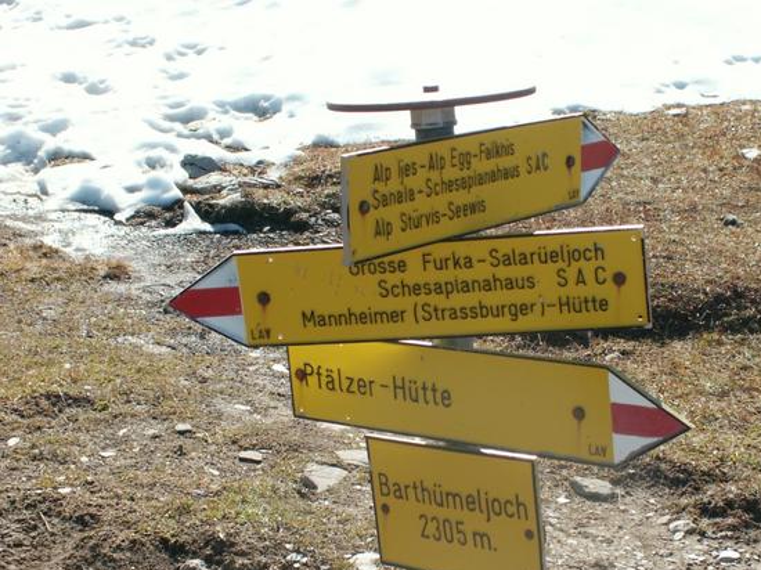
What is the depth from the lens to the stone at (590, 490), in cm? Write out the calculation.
Opposite edges: (569, 485), (619, 494)
Physical size across the view ≈ 16.3 cm
Size in pixels = √((619 − 569)² + (494 − 485)²) = 51 px
Focal length ≈ 1690 px
Depth = focal length × physical size ÷ size in pixels = 1690 × 16.3 ÷ 51 = 540.1 cm
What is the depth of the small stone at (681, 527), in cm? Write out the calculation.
Opposite edges: (667, 528), (695, 528)
Physical size across the view ≈ 8.5 cm
Size in pixels = 695 − 667 = 28 px
Depth = focal length × physical size ÷ size in pixels = 1690 × 8.5 ÷ 28 = 513.0 cm
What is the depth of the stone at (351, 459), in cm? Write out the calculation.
Opposite edges: (336, 455), (367, 455)
Physical size across the view ≈ 10.9 cm
Size in pixels = 367 − 336 = 31 px
Depth = focal length × physical size ÷ size in pixels = 1690 × 10.9 ÷ 31 = 594.2 cm
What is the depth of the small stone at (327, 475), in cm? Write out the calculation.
Opposite edges: (303, 469), (345, 478)
Physical size across the view ≈ 14.1 cm
Size in pixels = √((345 − 303)² + (478 − 469)²) = 43 px
Depth = focal length × physical size ÷ size in pixels = 1690 × 14.1 ÷ 43 = 554.2 cm
